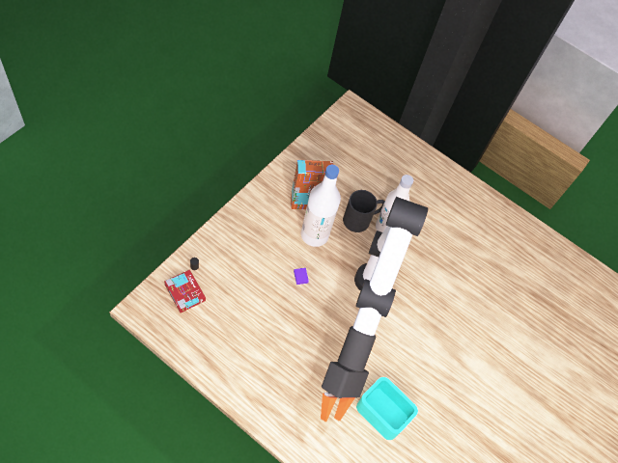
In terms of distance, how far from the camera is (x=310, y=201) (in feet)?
5.419

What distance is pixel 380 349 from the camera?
5.511ft

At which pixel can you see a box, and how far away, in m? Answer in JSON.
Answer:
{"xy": [184, 290], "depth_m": 1.663}

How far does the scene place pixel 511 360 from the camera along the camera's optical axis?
1.710m

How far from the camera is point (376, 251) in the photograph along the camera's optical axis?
158.1 centimetres

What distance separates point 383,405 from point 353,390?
11.31 inches

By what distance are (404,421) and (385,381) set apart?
4.32 inches

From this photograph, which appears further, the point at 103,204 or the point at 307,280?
the point at 103,204

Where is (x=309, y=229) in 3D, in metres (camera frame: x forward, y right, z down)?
(1.736, 0.001, -0.006)

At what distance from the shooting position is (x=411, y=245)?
183.9 centimetres

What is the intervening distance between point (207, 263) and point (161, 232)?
1045 millimetres

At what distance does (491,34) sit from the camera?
2.490 m

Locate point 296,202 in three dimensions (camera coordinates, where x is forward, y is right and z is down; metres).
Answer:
(1.817, -0.032, -0.079)

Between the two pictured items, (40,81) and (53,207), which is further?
(40,81)

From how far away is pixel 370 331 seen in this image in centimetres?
133.7

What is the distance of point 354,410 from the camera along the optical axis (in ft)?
5.237

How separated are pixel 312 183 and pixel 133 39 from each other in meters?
1.861

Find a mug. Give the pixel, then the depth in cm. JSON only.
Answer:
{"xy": [360, 204], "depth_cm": 184.9}

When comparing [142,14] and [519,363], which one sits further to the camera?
[142,14]
